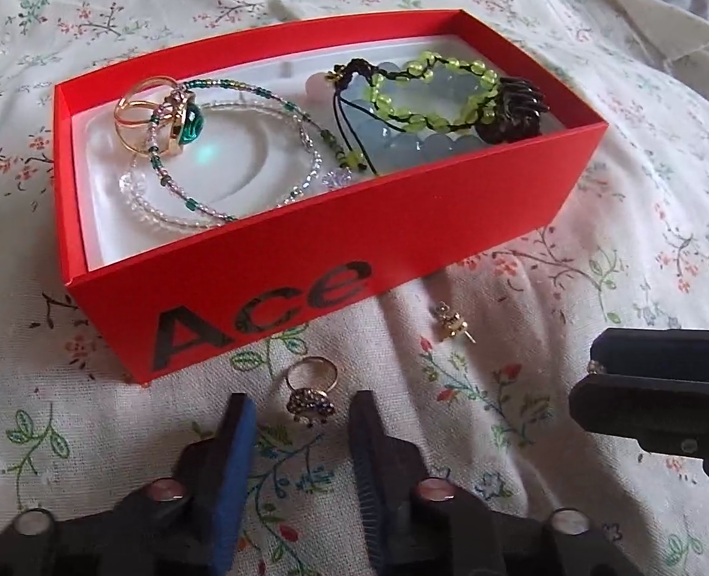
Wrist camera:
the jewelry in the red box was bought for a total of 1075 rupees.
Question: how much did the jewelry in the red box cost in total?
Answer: it cost 1075 rupees in total.

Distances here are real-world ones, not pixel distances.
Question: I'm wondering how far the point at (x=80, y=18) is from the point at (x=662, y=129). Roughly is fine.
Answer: 48cm

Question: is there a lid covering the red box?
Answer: no, it's open

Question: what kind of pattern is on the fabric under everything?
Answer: flowers and leafy sprigs

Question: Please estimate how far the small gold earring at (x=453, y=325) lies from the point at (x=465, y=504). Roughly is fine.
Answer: 8cm

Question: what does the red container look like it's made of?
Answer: cardboard

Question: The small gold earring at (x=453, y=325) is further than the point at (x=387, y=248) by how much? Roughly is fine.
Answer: 2cm

